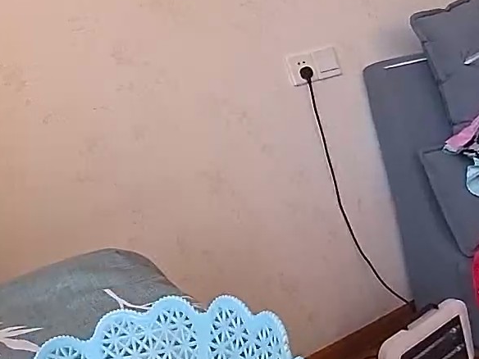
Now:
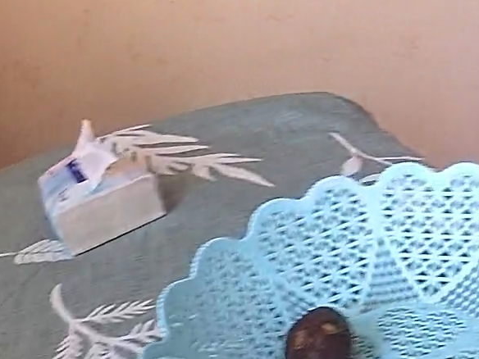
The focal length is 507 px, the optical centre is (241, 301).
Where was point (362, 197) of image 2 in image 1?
[83, 352]
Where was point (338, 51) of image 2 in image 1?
[145, 200]
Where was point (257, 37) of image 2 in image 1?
[66, 200]
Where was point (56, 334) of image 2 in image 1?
out of view
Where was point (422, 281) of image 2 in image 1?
out of view
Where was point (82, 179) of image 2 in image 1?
out of view
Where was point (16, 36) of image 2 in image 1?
out of view
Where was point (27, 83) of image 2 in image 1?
out of view
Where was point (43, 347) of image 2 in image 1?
out of view
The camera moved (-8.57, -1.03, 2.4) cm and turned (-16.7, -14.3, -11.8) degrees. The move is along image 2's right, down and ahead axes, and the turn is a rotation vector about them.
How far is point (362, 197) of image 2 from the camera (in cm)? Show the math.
Same point in image 1: (83, 352)
Lens distortion: too large to triangulate
Depth ≈ 28.2 cm
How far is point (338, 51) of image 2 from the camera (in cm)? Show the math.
Same point in image 1: (145, 200)
Lens distortion: too large to triangulate
Depth ≈ 111.7 cm
